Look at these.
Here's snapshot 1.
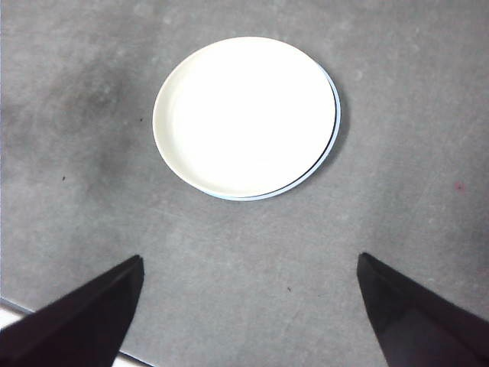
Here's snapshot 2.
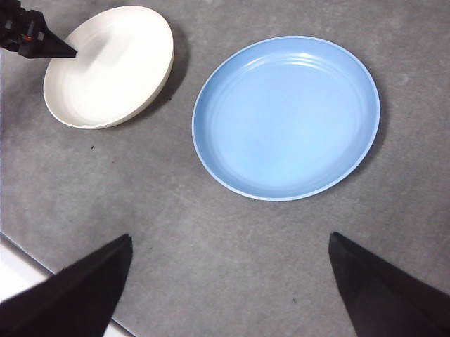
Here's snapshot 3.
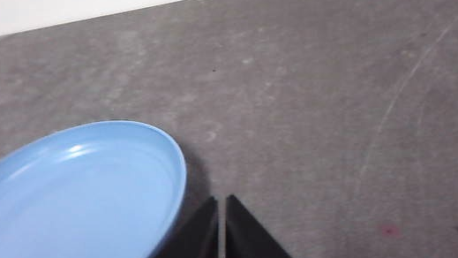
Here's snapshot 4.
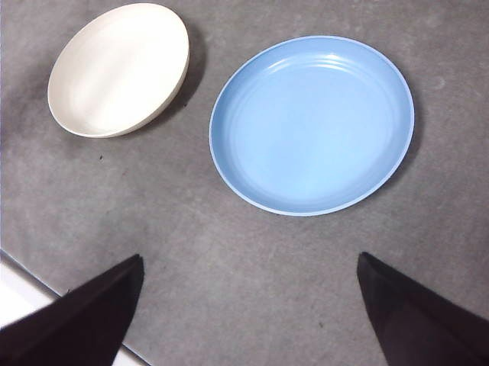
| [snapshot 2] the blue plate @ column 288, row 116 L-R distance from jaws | 6.6cm right |
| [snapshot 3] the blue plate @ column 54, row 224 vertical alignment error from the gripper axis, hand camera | 11.6cm down |
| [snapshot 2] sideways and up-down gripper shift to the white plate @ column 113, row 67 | 16.9cm left, 4.1cm up |
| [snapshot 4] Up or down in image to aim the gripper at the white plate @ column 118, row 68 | up |
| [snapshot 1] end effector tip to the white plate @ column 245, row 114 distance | 31.4cm |
